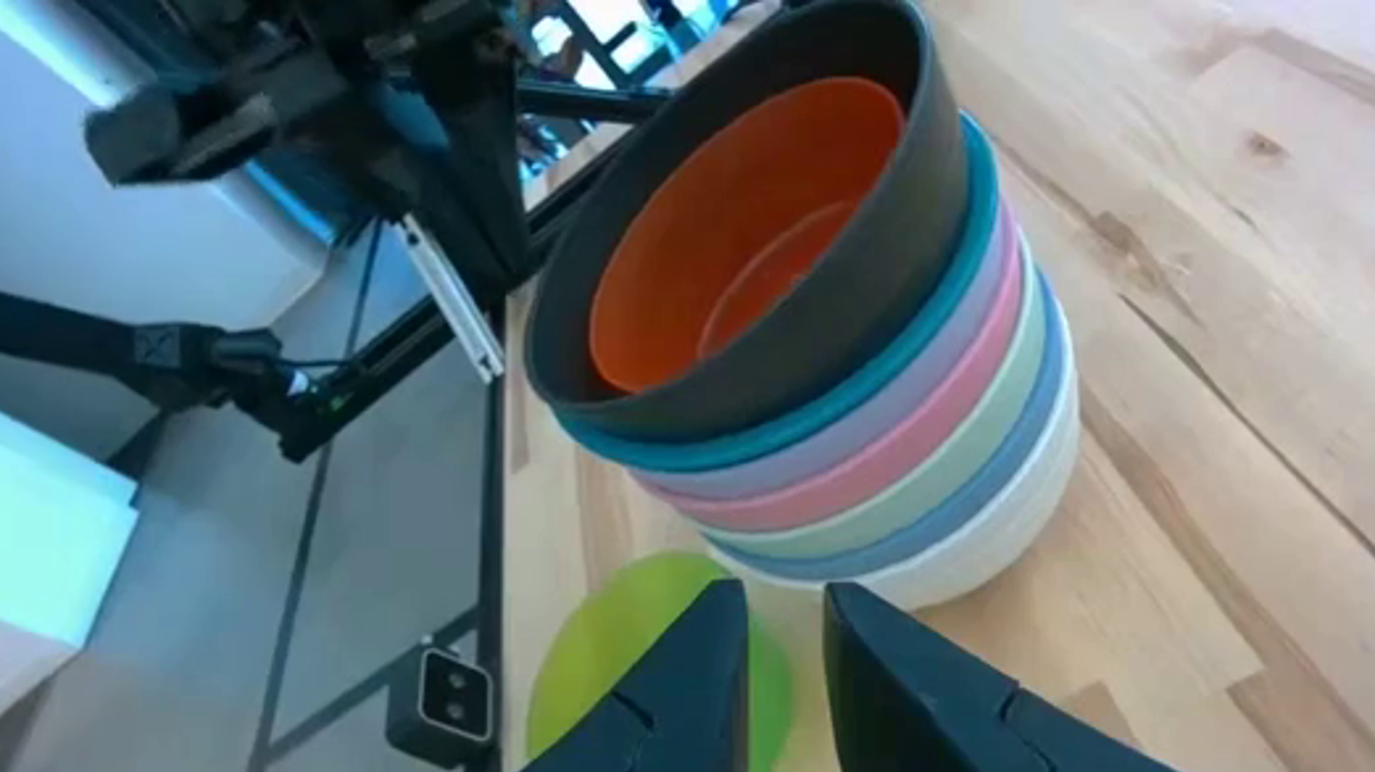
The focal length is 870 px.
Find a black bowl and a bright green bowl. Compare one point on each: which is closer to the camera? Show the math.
Black bowl: at (841, 314), depth ≈ 20.4 cm
Bright green bowl: at (612, 628), depth ≈ 39.9 cm
Compare the depths: 20.4 < 39.9
Closer to the camera: black bowl
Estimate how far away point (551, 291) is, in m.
0.282
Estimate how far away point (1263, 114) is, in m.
0.377
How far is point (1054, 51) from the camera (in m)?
0.491
